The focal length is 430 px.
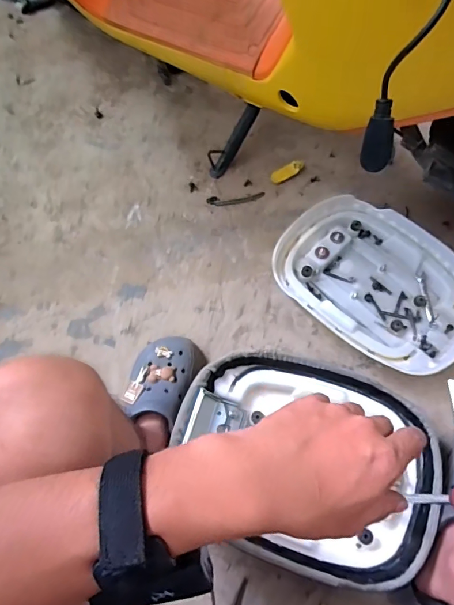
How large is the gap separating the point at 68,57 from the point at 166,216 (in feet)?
1.77

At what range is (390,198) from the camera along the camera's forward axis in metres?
0.88

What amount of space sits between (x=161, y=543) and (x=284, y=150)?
0.87 meters

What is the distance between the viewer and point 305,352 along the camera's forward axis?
758 mm

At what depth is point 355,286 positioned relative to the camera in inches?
31.09

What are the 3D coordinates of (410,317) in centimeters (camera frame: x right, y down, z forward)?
(32.3, 2.7, 76.0)

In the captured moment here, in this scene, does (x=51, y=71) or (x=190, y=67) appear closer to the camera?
(x=190, y=67)

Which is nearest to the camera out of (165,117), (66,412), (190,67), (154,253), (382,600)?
(66,412)

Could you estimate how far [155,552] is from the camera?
21.4 centimetres

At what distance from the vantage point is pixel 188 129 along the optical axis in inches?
38.35

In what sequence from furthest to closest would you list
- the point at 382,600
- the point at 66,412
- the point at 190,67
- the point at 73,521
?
the point at 190,67 > the point at 382,600 > the point at 66,412 > the point at 73,521

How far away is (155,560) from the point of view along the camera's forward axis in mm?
217

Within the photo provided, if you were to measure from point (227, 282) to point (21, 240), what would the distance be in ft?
1.38

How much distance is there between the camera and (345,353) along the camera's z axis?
75.4cm

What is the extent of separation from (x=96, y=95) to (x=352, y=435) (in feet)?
3.34

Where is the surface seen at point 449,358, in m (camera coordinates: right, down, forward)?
(0.362, 0.091, 0.702)

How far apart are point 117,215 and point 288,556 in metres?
0.67

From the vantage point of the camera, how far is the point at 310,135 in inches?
37.26

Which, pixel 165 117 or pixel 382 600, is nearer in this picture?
pixel 382 600

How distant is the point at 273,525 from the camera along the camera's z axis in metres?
0.23

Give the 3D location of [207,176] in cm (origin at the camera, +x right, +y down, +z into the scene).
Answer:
(-4.1, -27.1, 92.3)

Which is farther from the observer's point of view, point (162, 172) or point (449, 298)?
point (162, 172)

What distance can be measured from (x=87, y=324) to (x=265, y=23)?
1.965 feet
